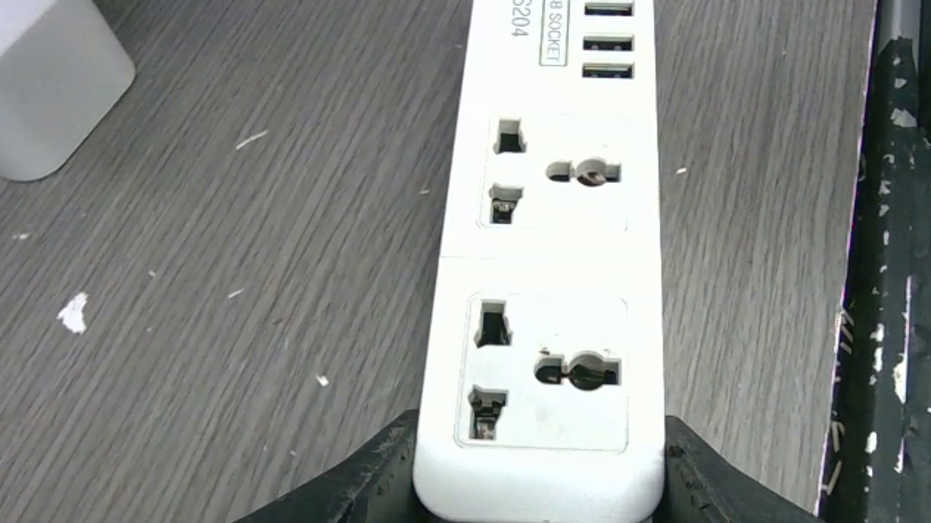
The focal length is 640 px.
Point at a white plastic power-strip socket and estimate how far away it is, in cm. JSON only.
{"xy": [541, 419], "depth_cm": 12.3}
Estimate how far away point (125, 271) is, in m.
0.16
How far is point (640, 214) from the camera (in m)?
0.14
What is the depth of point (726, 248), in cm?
18.5
